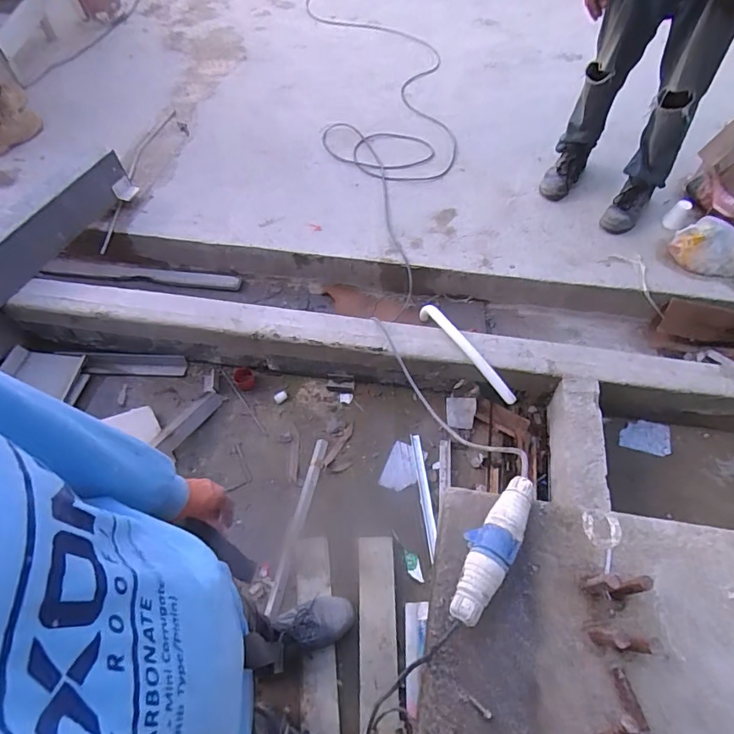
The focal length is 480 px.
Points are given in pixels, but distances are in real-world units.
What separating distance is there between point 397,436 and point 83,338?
1.117 meters

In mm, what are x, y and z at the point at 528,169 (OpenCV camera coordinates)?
(658, -803, 1888)

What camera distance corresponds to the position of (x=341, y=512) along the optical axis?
4.551ft

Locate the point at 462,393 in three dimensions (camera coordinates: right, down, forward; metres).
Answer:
(0.307, 0.084, 1.518)

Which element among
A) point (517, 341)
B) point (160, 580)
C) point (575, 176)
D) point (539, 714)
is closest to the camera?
point (160, 580)

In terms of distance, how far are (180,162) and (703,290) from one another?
2004 millimetres

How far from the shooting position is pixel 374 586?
4.222 ft

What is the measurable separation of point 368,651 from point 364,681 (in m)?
0.063

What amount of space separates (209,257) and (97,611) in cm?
173.1

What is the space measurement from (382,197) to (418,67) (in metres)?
0.829

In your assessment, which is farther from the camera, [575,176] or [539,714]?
[575,176]

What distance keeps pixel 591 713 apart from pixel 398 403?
106.6 centimetres

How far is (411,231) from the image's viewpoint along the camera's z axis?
1777mm

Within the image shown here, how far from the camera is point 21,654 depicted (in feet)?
0.679

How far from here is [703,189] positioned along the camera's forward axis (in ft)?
5.316

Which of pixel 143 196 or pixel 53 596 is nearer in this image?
pixel 53 596

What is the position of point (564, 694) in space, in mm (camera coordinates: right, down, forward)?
(226, 374, 549)

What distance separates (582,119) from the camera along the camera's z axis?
161.2 cm

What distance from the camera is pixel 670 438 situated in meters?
1.421

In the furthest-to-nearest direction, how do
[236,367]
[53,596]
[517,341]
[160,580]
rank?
[236,367] → [517,341] → [160,580] → [53,596]

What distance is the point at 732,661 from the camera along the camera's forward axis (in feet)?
1.816

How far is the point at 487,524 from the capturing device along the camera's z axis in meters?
0.613

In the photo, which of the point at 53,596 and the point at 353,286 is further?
the point at 353,286
